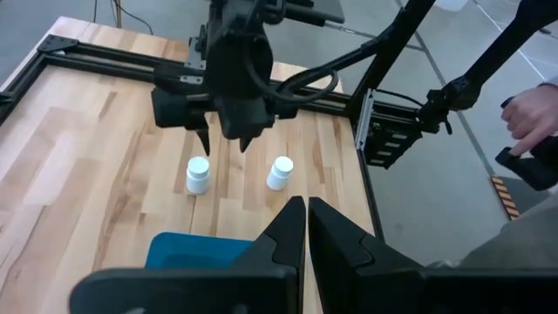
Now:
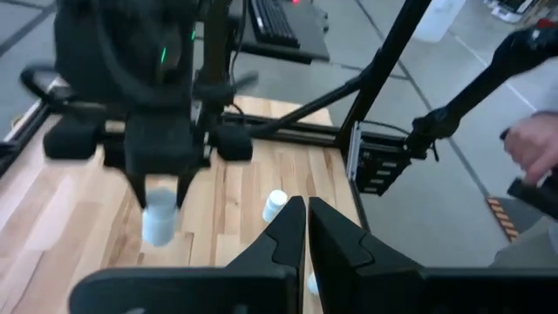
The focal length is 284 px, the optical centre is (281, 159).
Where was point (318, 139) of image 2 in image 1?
[328, 106]
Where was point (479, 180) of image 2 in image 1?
[485, 158]
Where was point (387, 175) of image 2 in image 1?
[396, 148]
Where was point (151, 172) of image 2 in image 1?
moved
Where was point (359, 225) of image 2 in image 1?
[365, 196]
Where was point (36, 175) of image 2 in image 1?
[34, 129]
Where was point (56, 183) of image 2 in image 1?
[54, 138]
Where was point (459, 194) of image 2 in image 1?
[464, 172]
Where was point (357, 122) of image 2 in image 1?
[370, 90]
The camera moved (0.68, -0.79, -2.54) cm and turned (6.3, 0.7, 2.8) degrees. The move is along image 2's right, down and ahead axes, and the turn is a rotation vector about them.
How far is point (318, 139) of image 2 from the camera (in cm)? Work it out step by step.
In image 1: (328, 106)
Lens distortion: small
Without the rotation = (328, 106) rotated by (-6.3, -0.7, -2.8) degrees = (322, 136)
Parallax in x = 322 - 318 = 4 px, too small to triangulate
Depth by eye ≈ 81.4 cm
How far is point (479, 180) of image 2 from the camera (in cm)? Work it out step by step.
In image 1: (485, 158)
Lens distortion: small
Without the rotation = (485, 158) rotated by (-6.3, -0.7, -2.8) degrees = (481, 179)
Parallax in x = 481 - 479 = 2 px, too small to triangulate
Depth by eye ≈ 230.2 cm
